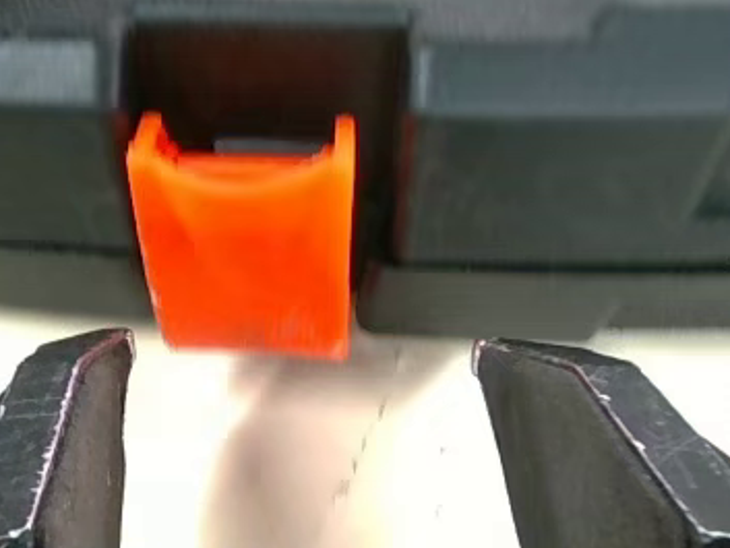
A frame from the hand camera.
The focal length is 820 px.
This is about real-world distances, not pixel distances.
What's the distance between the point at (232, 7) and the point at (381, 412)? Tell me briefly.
It comes to 6.9 centimeters.

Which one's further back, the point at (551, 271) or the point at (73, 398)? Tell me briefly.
The point at (551, 271).

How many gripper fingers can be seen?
Two gripper fingers

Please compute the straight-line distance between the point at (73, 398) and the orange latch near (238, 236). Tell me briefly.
Around 3.0 centimeters.

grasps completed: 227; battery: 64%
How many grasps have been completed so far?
So far, 227 grasps have been completed.

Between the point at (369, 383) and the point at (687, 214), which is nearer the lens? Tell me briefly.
The point at (687, 214), it seems.

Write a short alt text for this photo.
A close-up of a bright orange latch-like piece on a dark grey case, with two worn black gripper fingers below it.

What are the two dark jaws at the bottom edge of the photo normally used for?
They are normally used to grip and hold objects.

